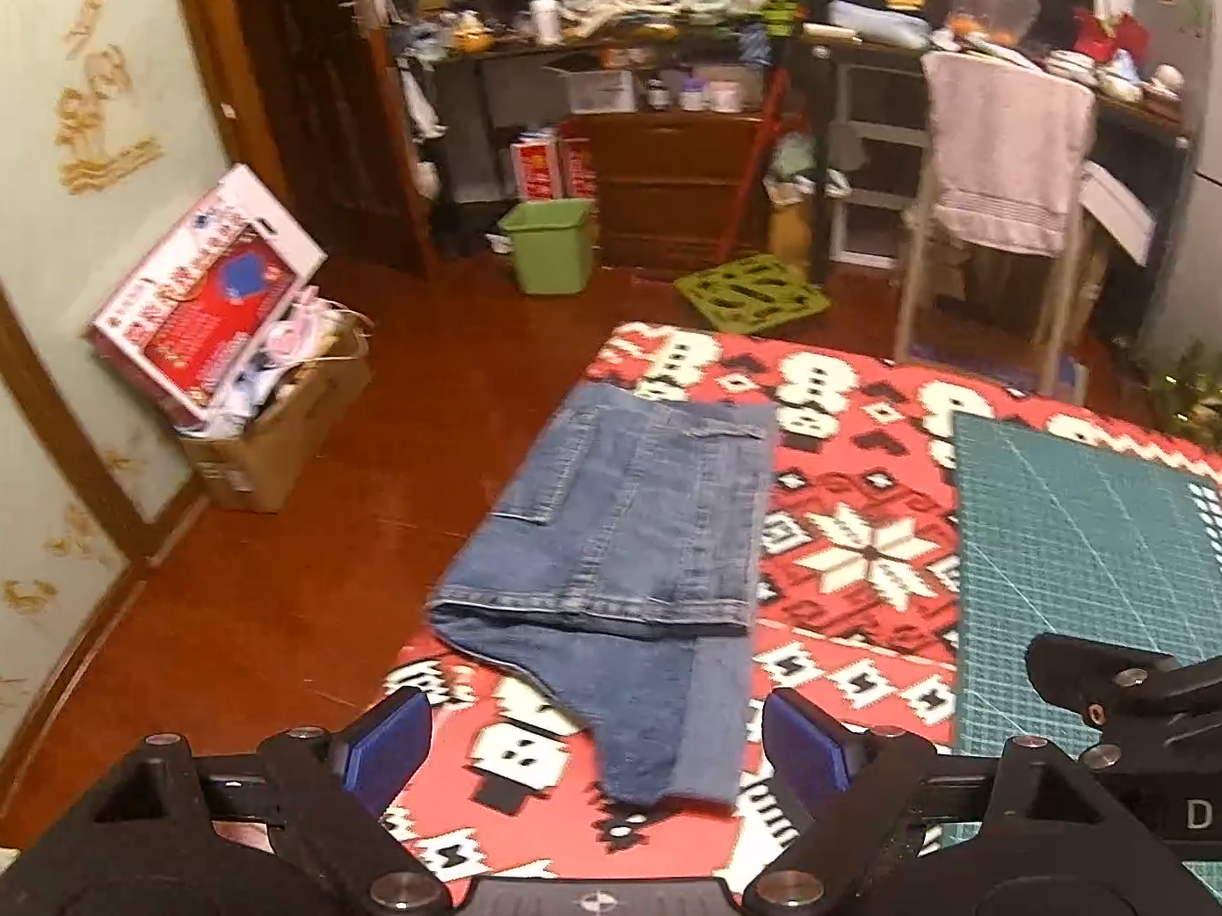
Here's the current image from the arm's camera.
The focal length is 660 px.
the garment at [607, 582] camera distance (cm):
38.6
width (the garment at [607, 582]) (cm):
19.0
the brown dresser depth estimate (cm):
159.8
